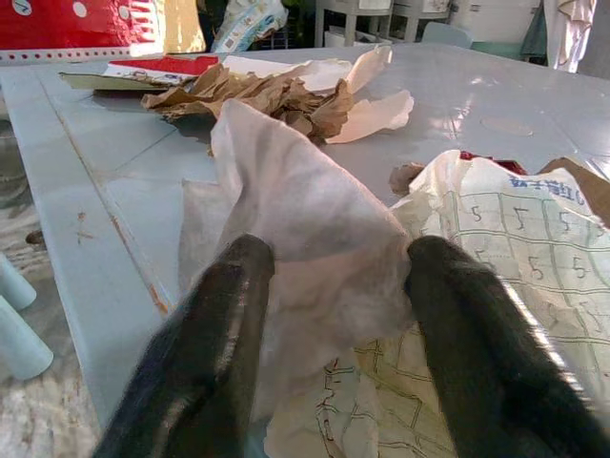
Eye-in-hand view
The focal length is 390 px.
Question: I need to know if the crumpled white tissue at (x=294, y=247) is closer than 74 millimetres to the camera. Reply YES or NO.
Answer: NO

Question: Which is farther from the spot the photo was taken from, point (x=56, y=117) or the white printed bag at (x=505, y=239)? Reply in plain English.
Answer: Between point (x=56, y=117) and the white printed bag at (x=505, y=239), the more distant from the lens is point (x=56, y=117).

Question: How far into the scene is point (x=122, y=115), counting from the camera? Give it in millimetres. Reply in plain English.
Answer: In camera coordinates, point (x=122, y=115) has a depth of 307 millimetres.

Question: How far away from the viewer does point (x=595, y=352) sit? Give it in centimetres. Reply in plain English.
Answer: From the viewpoint of this photo, point (x=595, y=352) is 9.4 centimetres away.

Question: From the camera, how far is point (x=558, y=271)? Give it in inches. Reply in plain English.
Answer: Point (x=558, y=271) appears at a camera distance of 4.2 inches.

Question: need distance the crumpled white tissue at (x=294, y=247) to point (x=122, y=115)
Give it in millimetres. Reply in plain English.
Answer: The direct distance between the crumpled white tissue at (x=294, y=247) and point (x=122, y=115) works out to 262 millimetres.

